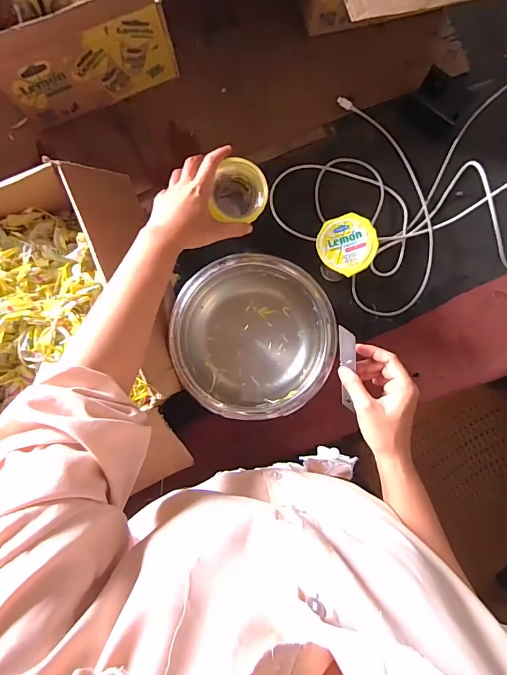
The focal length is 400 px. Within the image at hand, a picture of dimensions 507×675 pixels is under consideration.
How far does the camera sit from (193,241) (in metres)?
0.434

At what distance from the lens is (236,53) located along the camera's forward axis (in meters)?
0.631

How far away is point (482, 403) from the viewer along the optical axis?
1029mm

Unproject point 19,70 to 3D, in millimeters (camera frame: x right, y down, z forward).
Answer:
(-310, -354, 525)

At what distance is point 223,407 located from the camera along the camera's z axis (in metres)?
0.541

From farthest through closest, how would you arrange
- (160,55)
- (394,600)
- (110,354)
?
1. (160,55)
2. (110,354)
3. (394,600)

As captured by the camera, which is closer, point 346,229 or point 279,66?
point 346,229

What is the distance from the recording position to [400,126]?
62.8cm

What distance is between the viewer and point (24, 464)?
0.266 metres

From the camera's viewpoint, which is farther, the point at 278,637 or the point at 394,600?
the point at 394,600

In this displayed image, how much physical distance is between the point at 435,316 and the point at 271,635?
0.524 metres

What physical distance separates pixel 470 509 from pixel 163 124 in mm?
1112

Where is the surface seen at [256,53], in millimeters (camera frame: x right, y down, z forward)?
(5, -451, 628)

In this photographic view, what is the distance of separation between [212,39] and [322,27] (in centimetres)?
17.6

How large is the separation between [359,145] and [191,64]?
29.7 centimetres

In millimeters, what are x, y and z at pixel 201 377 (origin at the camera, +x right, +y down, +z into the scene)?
(-74, 58, 569)

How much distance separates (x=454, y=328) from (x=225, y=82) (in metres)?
0.529

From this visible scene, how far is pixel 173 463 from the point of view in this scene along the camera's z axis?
21.31 inches

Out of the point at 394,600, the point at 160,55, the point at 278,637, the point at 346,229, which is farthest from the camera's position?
the point at 160,55

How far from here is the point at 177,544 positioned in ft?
0.841

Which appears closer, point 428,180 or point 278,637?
point 278,637

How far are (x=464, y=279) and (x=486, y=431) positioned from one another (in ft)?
1.956

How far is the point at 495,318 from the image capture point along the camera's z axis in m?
0.613
